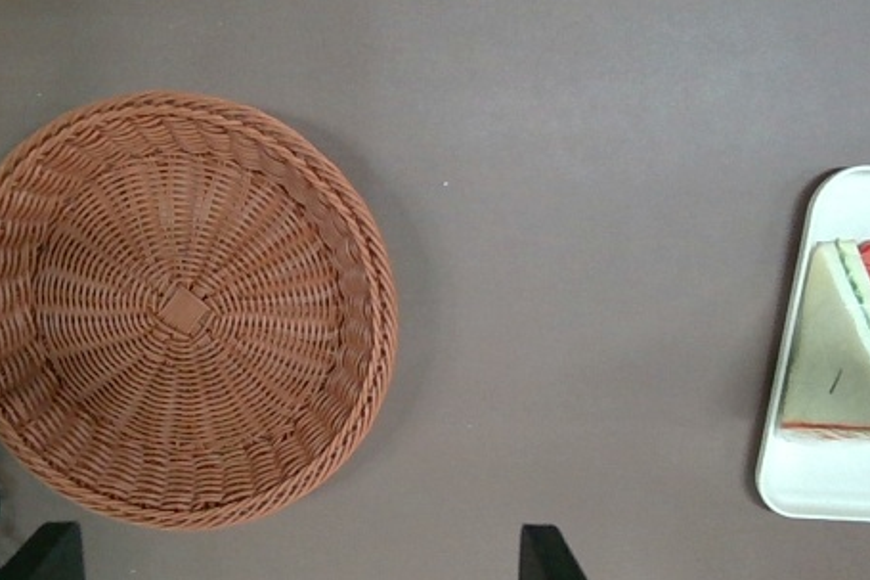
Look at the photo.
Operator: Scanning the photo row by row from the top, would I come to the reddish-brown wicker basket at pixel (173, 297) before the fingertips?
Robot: yes
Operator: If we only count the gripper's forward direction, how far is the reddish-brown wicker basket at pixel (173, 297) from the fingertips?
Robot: 36.2 centimeters
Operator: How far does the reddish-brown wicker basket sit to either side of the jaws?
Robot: left by 11.9 centimeters
